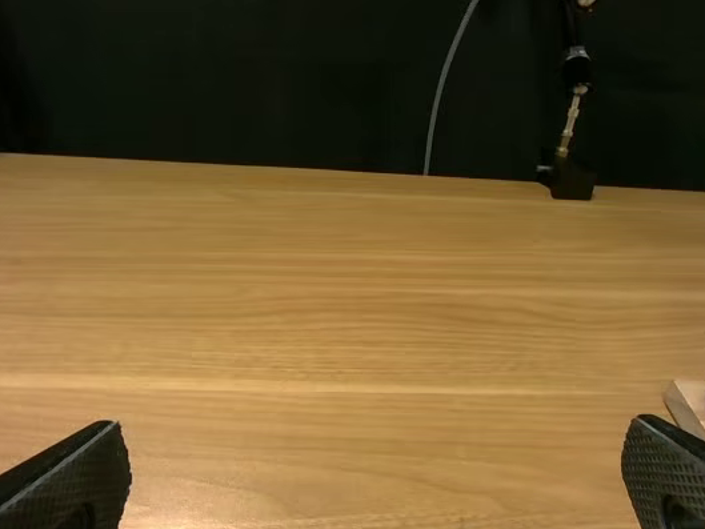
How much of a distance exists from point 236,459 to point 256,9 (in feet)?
1.806

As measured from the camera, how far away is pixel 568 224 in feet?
1.718

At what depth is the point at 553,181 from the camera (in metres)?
0.581

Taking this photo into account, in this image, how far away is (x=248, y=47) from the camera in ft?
2.134

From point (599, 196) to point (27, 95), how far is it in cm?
72.3

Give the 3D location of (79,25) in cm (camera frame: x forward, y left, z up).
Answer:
(63.4, 33.1, 29.0)

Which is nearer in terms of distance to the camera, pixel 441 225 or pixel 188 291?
pixel 188 291

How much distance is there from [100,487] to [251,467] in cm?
19.8

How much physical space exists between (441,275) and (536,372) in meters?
0.122

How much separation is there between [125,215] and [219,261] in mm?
123

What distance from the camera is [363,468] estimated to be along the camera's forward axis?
0.262m

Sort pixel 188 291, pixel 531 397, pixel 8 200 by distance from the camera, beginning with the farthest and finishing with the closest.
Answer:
pixel 8 200, pixel 188 291, pixel 531 397

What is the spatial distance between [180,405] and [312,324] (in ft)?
0.341

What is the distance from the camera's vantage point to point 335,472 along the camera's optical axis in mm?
258

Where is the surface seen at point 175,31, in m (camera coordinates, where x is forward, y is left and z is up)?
(0.639, 0.217, 0.286)

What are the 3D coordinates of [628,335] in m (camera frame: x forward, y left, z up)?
(0.371, -0.200, -0.051)

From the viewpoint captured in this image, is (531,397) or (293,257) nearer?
(531,397)

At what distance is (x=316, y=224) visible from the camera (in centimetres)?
48.9

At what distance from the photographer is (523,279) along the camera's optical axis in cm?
42.8

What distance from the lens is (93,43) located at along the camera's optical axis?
645 millimetres

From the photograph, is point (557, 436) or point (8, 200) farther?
point (8, 200)

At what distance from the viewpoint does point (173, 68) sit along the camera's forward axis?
66.1 cm

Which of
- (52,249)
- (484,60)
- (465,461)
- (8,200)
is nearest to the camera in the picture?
(465,461)
